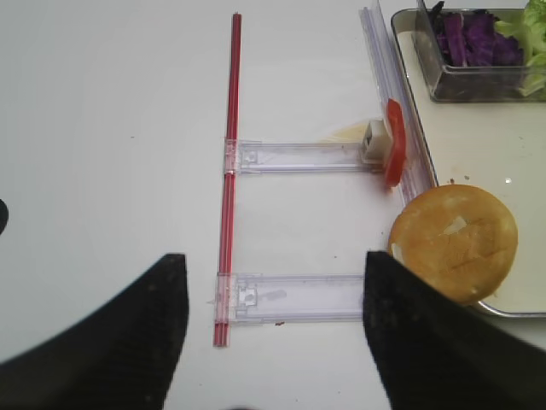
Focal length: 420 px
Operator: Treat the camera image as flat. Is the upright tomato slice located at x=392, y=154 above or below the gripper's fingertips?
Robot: Above
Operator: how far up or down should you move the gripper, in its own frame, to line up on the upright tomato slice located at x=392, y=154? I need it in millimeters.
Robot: 34 down
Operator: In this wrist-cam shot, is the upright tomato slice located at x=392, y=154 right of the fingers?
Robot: Yes
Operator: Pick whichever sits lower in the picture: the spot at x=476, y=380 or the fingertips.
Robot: The spot at x=476, y=380
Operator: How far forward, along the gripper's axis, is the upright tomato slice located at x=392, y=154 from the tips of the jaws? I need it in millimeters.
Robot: 232
